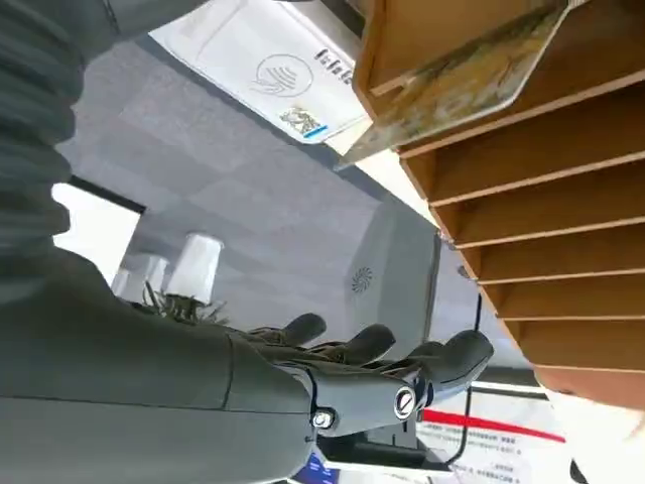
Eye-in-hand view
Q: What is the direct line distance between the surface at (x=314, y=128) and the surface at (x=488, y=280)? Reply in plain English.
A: Straight-line distance, the surface at (x=314, y=128) to the surface at (x=488, y=280): 138 millimeters.
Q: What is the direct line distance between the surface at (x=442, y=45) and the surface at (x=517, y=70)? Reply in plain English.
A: Straight-line distance, the surface at (x=442, y=45) to the surface at (x=517, y=70): 65 millimeters.
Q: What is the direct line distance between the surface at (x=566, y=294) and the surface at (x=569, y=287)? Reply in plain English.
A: Straight-line distance, the surface at (x=566, y=294) to the surface at (x=569, y=287): 4 millimeters.
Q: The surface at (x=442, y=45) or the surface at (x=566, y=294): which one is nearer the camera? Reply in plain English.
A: For the surface at (x=442, y=45) versus the surface at (x=566, y=294), closer to the camera is the surface at (x=442, y=45).
